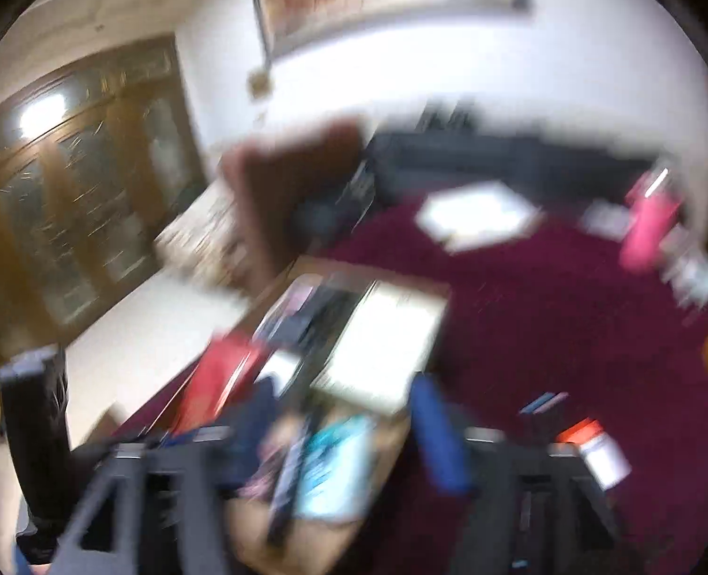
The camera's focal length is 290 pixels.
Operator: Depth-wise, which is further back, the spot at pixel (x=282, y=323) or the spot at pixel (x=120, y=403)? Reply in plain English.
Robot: The spot at pixel (x=120, y=403) is further.
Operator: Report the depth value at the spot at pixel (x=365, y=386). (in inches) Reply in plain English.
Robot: 8.7 inches, roughly.
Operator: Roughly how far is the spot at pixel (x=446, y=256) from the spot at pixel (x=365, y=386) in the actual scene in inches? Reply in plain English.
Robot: Close to 11.7 inches.
